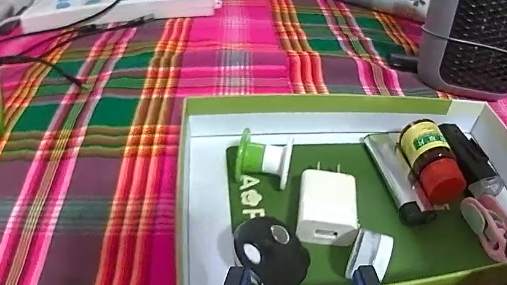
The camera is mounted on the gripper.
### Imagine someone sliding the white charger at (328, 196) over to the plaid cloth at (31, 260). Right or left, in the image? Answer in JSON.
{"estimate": "left"}

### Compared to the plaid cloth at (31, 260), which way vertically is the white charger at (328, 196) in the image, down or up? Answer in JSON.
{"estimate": "up"}

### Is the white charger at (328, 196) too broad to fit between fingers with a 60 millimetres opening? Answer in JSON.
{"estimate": false}

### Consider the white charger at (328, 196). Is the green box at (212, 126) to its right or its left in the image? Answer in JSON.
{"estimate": "left"}

